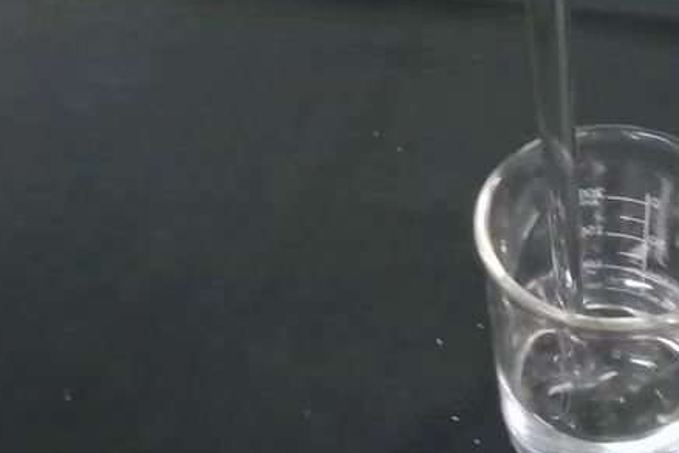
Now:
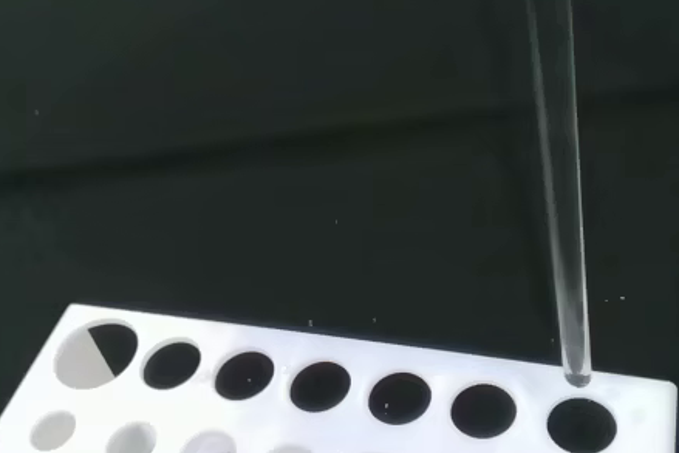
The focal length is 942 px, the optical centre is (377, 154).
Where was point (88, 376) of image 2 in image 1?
out of view
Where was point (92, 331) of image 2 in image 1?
out of view
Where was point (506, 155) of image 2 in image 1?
out of view
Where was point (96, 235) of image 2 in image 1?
out of view
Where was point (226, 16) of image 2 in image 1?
out of view
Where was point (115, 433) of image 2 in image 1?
out of view
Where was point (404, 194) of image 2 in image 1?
out of view
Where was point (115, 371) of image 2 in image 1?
out of view
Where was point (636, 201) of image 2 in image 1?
out of view
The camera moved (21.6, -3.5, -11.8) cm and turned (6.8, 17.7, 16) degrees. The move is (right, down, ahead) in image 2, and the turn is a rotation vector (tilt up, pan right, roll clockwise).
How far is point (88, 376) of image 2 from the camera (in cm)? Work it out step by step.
In image 1: out of view, so can't triangulate
Estimated depth ≈ 37.2 cm
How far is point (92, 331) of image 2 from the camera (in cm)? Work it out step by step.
In image 1: out of view, so can't triangulate
Estimated depth ≈ 37.3 cm
